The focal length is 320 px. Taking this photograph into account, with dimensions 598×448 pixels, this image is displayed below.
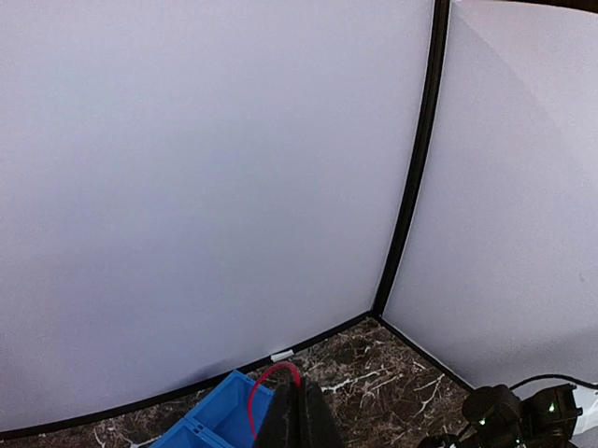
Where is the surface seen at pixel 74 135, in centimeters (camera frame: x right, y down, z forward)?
(-29.5, -12.2, 35.6)

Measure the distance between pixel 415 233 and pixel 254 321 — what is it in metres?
0.505

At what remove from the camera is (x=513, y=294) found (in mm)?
632

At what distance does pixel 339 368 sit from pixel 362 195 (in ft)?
1.434

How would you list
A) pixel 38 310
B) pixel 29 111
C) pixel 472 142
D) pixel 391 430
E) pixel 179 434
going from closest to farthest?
pixel 29 111, pixel 38 310, pixel 179 434, pixel 391 430, pixel 472 142

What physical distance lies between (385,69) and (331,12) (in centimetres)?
19.2

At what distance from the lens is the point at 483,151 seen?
25.63 inches

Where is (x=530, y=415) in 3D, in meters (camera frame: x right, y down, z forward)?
(0.336, 0.267, 0.306)

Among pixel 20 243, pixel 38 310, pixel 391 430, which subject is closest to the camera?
pixel 20 243

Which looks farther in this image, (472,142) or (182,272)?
(472,142)

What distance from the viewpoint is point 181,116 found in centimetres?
43.8

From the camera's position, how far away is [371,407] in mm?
646

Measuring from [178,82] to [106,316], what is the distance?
411 mm

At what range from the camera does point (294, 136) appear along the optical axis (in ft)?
1.863

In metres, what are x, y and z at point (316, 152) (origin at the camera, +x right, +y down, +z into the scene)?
(0.049, -0.141, 0.611)

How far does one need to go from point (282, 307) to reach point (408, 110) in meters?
0.570

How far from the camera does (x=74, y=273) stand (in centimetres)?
42.6

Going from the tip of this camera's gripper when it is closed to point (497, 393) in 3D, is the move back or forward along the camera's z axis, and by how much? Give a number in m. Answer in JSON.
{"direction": "forward", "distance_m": 0.236}

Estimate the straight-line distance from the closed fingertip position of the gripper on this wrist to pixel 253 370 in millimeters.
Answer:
728

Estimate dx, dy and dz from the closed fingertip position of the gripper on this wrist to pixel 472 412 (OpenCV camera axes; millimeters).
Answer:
(244, 200, 244)

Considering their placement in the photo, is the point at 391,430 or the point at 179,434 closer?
the point at 179,434

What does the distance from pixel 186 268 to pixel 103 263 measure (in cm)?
15.1

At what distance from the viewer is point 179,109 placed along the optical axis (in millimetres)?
432

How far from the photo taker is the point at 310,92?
54.6cm

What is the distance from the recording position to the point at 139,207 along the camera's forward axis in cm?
45.6

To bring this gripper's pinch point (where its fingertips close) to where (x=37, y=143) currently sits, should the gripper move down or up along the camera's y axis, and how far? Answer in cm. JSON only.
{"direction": "up", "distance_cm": 16.4}

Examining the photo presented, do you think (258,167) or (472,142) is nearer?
(258,167)
